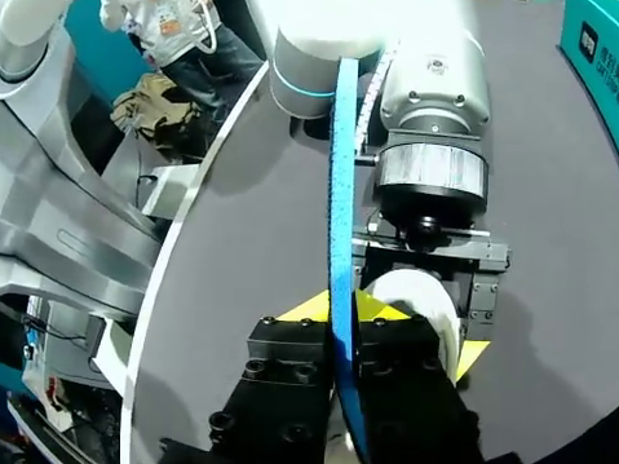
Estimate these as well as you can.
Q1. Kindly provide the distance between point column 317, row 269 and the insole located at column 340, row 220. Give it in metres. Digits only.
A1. 0.192

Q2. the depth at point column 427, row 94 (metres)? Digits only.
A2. 0.164

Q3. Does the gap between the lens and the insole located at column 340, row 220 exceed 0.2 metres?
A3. No.

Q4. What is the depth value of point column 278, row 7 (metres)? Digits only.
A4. 0.253

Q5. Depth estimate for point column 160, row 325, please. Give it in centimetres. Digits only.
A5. 33.8

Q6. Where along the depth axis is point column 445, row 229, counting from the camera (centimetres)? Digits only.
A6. 16.8

